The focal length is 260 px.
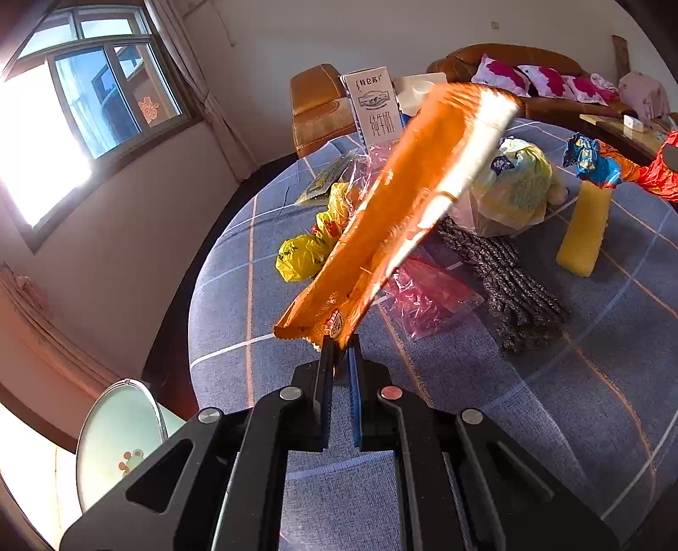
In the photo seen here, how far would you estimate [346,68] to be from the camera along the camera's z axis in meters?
1.807

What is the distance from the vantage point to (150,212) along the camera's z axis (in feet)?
3.845

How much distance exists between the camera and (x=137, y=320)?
975 millimetres

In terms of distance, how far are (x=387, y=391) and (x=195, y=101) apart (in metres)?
2.547

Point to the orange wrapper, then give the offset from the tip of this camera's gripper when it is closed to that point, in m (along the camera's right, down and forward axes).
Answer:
[394,212], offset (0.021, -0.059, -0.038)

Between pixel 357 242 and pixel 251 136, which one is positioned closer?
pixel 357 242

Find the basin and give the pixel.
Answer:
(115, 441)

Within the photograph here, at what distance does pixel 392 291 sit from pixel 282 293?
0.292 feet

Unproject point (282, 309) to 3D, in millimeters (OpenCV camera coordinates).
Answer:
(-40, 22, 182)

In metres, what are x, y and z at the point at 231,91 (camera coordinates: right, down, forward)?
(-1.002, -1.737, 1.819)

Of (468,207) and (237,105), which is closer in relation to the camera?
(468,207)

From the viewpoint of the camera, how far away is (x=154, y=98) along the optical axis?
49.90 inches

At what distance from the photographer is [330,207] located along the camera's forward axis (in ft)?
0.700

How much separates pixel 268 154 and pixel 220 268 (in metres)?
2.476

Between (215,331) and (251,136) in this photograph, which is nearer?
(215,331)

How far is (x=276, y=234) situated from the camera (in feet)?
0.856

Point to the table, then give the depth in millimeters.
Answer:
(523, 406), 88 millimeters

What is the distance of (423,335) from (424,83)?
0.283 m

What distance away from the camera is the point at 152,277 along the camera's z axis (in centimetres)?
112.9

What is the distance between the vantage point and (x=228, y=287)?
21.9 centimetres
